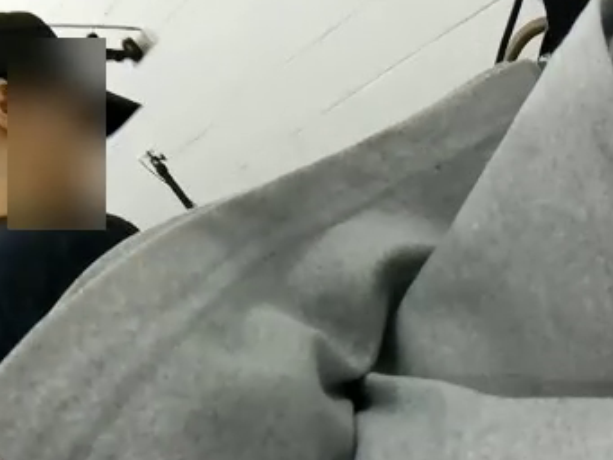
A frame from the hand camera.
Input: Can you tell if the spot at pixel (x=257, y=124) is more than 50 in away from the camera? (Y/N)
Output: Y
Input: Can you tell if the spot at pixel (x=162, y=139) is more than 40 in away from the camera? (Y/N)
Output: Y
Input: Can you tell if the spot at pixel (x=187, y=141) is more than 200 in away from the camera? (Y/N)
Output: N
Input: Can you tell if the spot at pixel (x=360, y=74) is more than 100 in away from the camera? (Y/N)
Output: N
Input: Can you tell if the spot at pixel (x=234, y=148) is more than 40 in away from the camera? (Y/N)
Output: Y
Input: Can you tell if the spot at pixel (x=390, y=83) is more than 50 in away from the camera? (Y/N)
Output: Y
